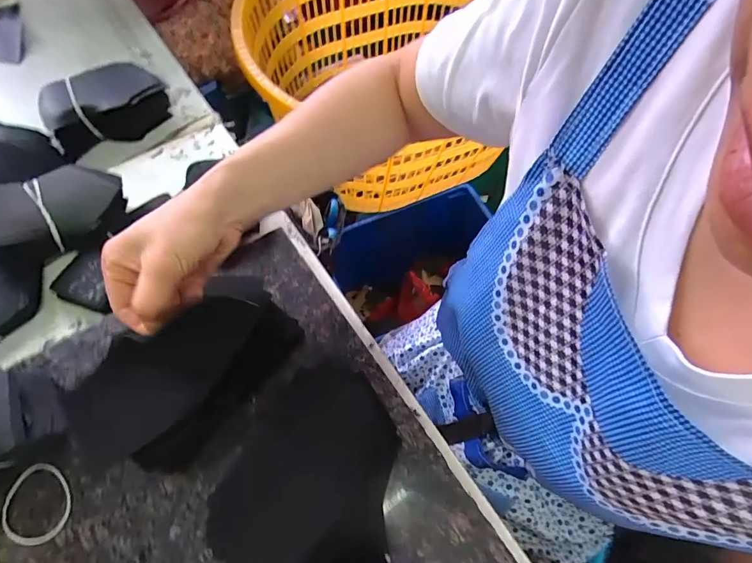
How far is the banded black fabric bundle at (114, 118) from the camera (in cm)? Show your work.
Edge pixels: (45, 128), (167, 88)
True span ~ 16.8 cm
Span in the image = sqrt((167 - 45)**2 + (128 - 88)**2) = 128 px
Focal length ~ 390 px
Distance = focal length * true span / span in the image = 390 * 16.8 / 128 = 51.2 cm
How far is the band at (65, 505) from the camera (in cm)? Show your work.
Edge pixels: (36, 463), (36, 547)
True span ~ 7.3 cm
Span in the image = 547 - 463 = 84 px
Distance = focal length * true span / span in the image = 390 * 7.3 / 84 = 33.9 cm
